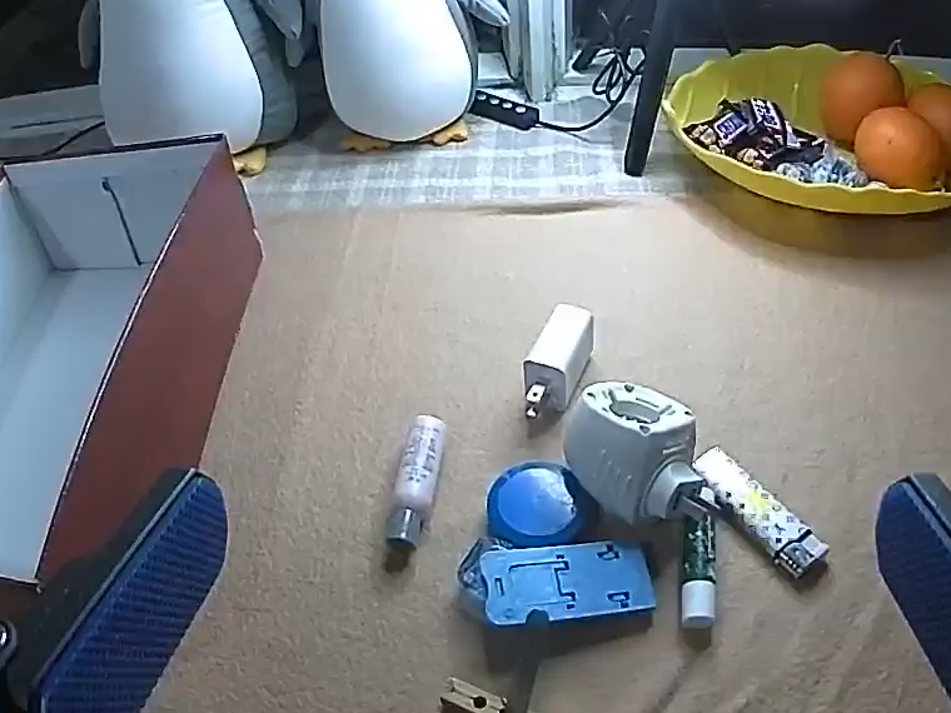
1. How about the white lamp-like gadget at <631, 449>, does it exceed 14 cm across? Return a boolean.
False
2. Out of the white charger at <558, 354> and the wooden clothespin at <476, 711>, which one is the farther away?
The white charger
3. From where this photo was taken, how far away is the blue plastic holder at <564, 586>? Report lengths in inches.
Approx. 12.7 in
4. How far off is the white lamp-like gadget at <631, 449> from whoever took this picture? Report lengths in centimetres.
Approx. 33.9 cm
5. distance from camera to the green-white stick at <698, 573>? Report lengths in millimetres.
Approx. 330 mm
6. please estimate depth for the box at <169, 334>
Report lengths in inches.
Approx. 14.5 in
